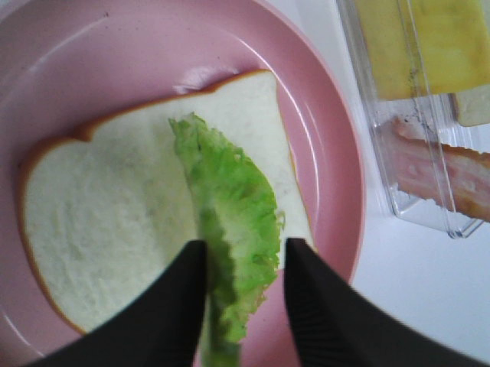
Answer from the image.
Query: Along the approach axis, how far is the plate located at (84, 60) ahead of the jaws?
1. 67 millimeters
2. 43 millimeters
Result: 1
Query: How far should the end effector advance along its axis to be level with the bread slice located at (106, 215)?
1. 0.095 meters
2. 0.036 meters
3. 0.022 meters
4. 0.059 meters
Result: 2
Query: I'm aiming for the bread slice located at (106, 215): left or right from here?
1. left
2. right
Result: 1
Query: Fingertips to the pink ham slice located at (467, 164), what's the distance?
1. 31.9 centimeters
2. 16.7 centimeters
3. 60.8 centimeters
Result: 2
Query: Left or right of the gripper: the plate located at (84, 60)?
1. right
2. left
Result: 2
